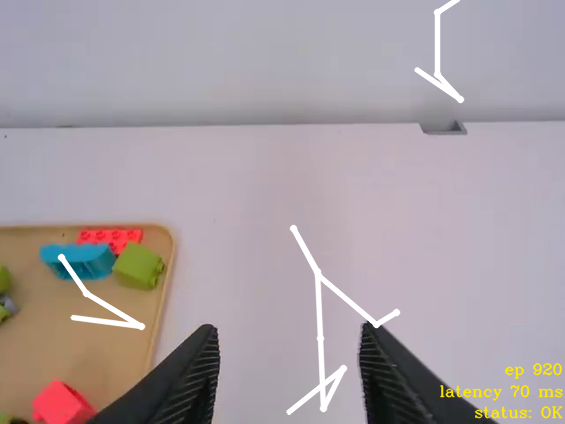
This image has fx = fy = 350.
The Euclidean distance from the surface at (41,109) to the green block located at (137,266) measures 36.8 cm.
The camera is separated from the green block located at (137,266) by 31.7 cm.
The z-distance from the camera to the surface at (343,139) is 49.4 cm.
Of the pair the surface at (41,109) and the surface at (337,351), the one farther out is the surface at (41,109).
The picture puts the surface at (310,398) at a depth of 26.9 cm.
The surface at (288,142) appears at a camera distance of 48.7 cm.
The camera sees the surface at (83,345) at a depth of 29.2 cm.
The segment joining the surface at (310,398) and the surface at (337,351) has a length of 4.5 cm.
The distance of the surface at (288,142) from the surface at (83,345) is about 33.9 cm.
